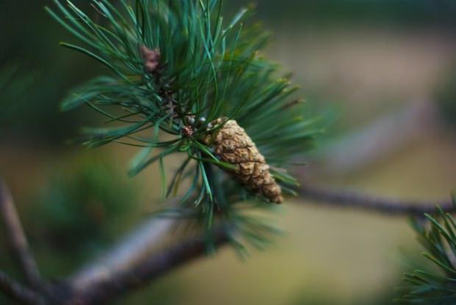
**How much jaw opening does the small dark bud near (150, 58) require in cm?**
0.7

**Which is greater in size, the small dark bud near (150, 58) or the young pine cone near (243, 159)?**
young pine cone

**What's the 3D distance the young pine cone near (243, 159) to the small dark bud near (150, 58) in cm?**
5.6

